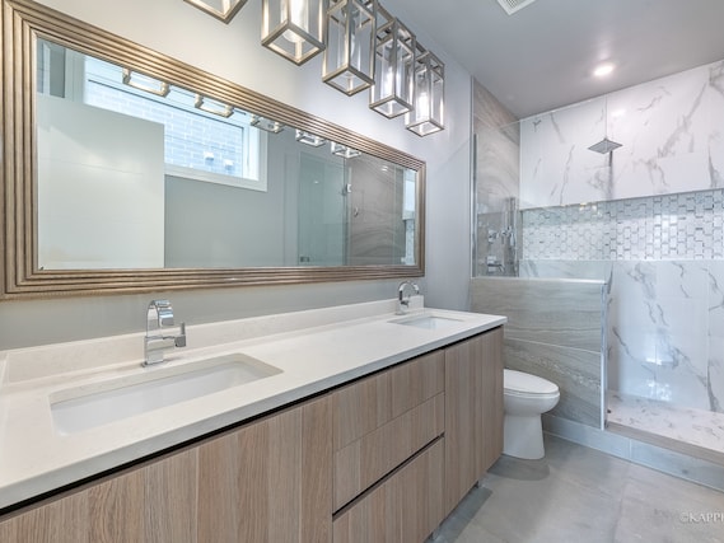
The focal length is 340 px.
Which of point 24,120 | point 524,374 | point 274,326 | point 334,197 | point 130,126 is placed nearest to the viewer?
point 24,120

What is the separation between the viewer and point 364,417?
102 centimetres

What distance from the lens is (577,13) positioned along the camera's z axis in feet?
6.13

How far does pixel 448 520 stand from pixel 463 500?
0.17 metres

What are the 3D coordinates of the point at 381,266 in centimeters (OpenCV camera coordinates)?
(11, -3, 191)

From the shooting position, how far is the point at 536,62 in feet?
7.78

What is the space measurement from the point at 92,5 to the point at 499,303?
255 cm

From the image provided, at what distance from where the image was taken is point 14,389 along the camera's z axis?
86 cm

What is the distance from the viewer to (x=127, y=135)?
1087mm

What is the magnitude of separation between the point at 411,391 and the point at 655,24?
2.56 metres

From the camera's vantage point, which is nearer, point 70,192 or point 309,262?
point 70,192

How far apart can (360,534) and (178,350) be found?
32.1 inches

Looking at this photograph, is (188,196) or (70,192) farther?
(188,196)

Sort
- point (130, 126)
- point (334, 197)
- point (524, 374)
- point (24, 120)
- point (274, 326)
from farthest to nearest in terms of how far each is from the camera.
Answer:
point (524, 374) > point (334, 197) > point (274, 326) > point (130, 126) > point (24, 120)

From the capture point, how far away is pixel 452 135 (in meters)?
2.44

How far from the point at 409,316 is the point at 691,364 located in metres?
2.25

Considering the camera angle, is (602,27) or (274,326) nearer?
(274,326)

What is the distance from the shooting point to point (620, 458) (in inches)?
76.3

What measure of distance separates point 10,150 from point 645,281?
3573mm

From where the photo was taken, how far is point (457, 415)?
1426mm

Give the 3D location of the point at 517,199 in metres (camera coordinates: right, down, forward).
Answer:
(1.43, -0.66, 3.02)

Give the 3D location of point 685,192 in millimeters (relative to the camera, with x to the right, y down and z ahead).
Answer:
(2398, -585, 2386)

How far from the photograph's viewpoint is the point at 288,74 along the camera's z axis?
1.46m
